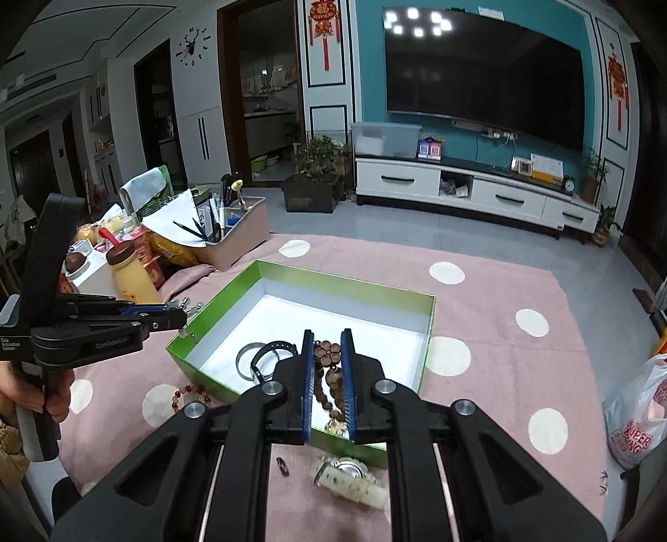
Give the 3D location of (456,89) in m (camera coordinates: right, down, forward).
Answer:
(0.900, -1.315, 1.384)

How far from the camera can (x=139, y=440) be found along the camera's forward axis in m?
0.205

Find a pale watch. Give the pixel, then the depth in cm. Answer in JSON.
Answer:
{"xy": [350, 478], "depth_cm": 15.8}

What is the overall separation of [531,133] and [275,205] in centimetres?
216.8

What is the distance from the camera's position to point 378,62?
1.480 meters

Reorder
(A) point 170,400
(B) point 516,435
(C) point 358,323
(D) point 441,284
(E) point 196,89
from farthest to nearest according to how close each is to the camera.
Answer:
(E) point 196,89 > (D) point 441,284 > (C) point 358,323 > (A) point 170,400 > (B) point 516,435

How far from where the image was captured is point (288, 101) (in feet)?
10.997

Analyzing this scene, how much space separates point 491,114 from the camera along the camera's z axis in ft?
4.540

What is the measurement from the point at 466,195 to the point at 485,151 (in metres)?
0.446

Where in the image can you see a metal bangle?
(247, 360)

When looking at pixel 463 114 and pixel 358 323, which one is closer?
pixel 358 323

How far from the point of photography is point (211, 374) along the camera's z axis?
0.304 metres

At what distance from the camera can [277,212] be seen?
1.930 m

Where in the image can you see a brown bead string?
(329, 373)

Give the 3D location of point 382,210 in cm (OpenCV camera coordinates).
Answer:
(36.2, -44.4, 184.8)

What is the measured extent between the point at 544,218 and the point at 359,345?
1.927 m

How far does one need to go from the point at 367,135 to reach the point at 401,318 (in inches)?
63.51

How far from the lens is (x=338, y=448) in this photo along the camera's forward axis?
0.651 feet

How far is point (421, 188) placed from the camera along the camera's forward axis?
168.1 cm

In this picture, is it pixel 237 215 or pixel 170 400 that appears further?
pixel 237 215
